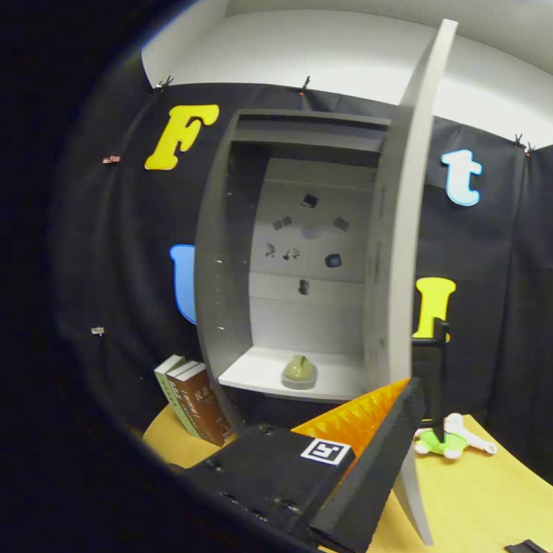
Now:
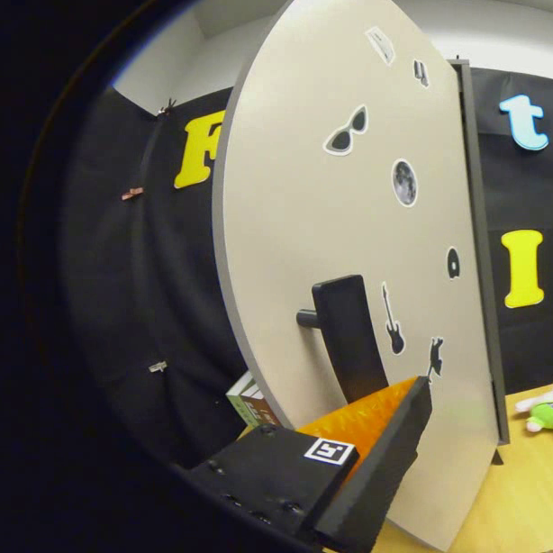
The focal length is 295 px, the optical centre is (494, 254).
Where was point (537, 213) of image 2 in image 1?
[454, 264]
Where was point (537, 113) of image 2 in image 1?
[475, 170]
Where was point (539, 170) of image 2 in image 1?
[464, 224]
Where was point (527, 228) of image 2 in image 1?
[442, 276]
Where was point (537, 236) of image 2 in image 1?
[450, 285]
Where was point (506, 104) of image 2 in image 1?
[448, 157]
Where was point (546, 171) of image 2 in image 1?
[471, 226]
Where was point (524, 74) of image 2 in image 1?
[475, 128]
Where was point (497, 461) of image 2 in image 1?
hidden
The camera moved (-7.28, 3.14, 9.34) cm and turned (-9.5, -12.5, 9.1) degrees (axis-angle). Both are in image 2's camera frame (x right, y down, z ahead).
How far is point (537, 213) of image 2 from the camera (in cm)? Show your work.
In image 1: (454, 264)
Lens distortion: too large to triangulate
Depth ~ 112.6 cm
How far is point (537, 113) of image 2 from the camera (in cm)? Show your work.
In image 1: (475, 170)
Lens distortion: too large to triangulate
Depth ~ 108.0 cm
